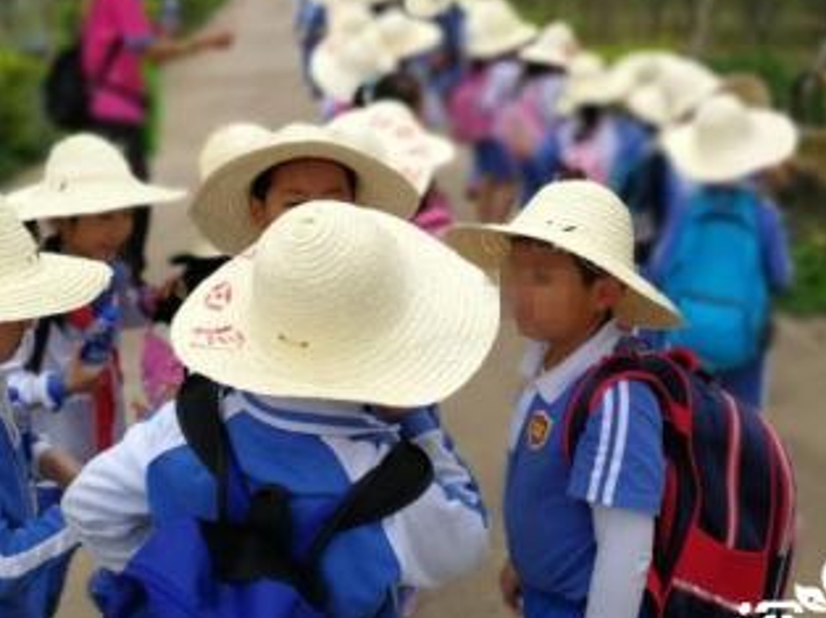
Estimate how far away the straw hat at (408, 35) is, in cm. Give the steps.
Edge pixels: (376, 33), (441, 33)
True size: about 33.6 cm
Apparent size = 441 - 376 = 65 px
Focal length: about 1080 px
Depth = focal length * true size / apparent size = 1080 * 33.6 / 65 = 558.3 cm
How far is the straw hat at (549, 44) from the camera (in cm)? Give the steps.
Edge pixels: (521, 50), (578, 50)
True size: about 27.4 cm
Apparent size = 578 - 521 = 57 px
Depth = focal length * true size / apparent size = 1080 * 27.4 / 57 = 519.2 cm
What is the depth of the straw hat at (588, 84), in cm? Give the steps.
Edge pixels: (563, 84), (628, 83)
True size: about 27.1 cm
Apparent size = sqrt((628 - 563)^2 + (84 - 83)^2) = 65 px
Depth = focal length * true size / apparent size = 1080 * 27.1 / 65 = 450.3 cm
